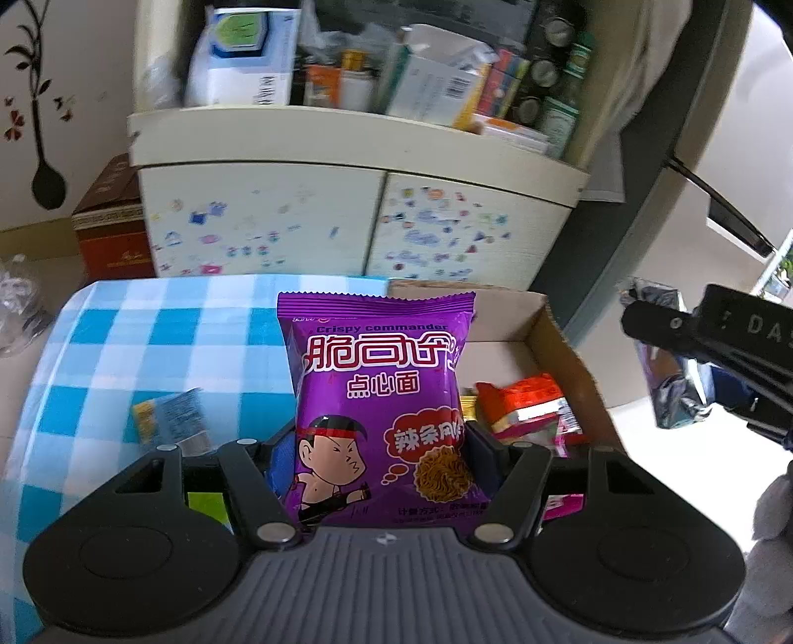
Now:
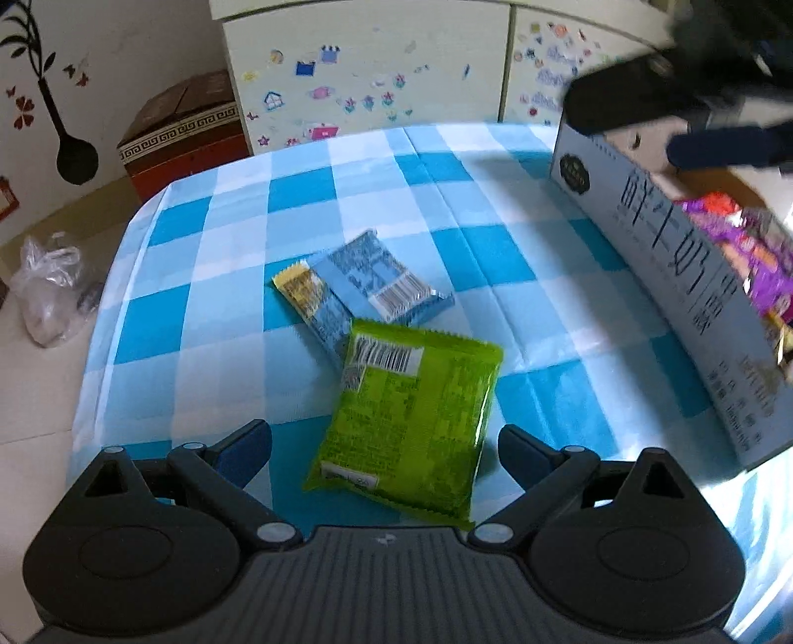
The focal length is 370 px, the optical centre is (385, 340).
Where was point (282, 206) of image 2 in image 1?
[157, 341]
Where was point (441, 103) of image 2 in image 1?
[309, 257]
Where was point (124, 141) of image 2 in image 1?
[79, 209]
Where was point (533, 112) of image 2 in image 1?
[399, 267]
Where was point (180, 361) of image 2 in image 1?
[75, 446]
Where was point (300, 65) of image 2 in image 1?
[194, 214]
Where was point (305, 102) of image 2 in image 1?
[196, 244]
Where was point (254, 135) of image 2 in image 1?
[159, 261]
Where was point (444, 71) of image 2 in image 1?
[313, 231]
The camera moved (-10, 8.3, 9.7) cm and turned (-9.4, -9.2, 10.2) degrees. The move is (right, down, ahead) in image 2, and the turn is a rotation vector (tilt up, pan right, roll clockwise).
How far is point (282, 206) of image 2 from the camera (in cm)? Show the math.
Same point in image 1: (157, 341)
Lens distortion: too large to triangulate
Depth by eye ≈ 26.0 cm
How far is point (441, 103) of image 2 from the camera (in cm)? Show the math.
Same point in image 1: (309, 257)
Lens distortion: too large to triangulate
Depth by eye ≈ 31.1 cm
